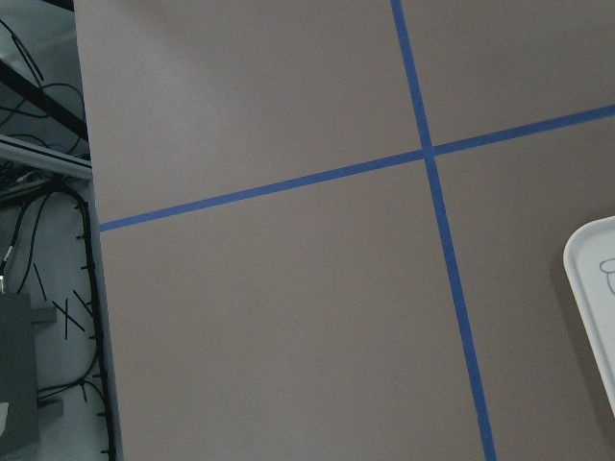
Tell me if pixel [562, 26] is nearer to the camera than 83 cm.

yep

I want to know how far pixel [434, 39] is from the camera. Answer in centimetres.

The depth is 44.7 cm.

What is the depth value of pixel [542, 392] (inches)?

It's roughly 15.6 in from the lens.

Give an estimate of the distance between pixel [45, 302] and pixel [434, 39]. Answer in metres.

Best guess: 1.447 m.

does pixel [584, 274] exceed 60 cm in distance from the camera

nope

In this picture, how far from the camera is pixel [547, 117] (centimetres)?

Looks like 41.2 cm.

